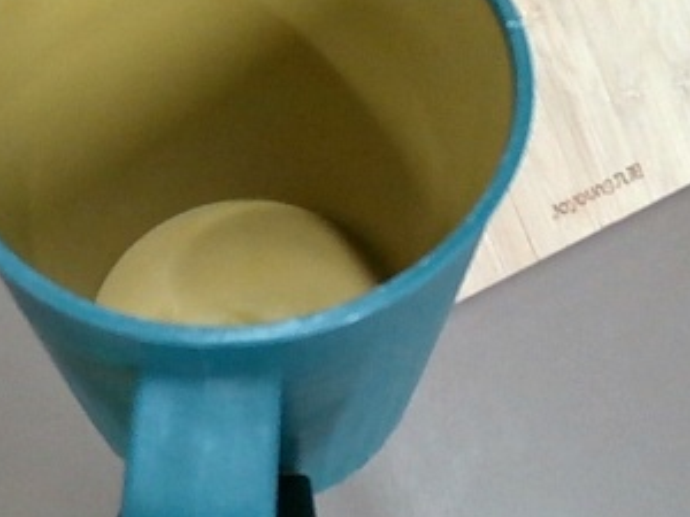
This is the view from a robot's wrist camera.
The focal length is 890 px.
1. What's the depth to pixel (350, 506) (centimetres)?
56.8 cm
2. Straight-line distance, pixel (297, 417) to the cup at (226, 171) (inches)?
3.5 in
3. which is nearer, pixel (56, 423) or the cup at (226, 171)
The cup at (226, 171)
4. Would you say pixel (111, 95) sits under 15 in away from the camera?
Yep
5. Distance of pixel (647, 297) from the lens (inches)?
24.2 in
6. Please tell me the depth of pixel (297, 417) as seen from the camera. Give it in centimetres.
12.8 cm
